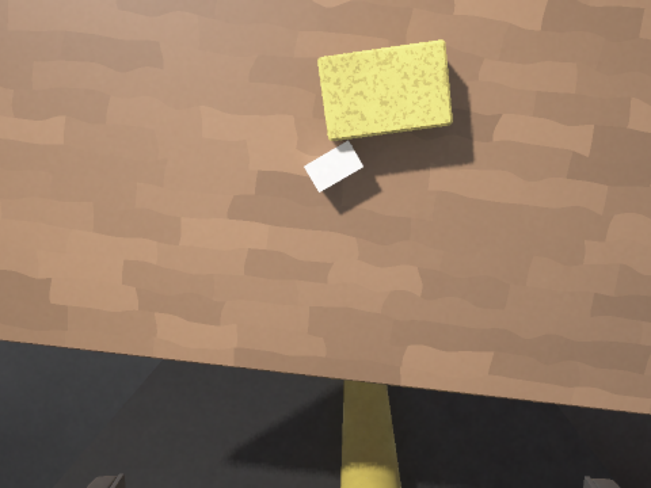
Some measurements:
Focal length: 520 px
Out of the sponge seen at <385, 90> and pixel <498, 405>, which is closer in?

The sponge seen at <385, 90>.

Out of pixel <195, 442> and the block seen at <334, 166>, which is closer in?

The block seen at <334, 166>.

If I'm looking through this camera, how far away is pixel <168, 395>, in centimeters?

103.5 cm.

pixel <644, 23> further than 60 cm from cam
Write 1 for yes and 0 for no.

0

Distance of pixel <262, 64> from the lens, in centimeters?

39.7 cm.

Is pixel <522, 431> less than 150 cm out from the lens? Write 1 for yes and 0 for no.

1

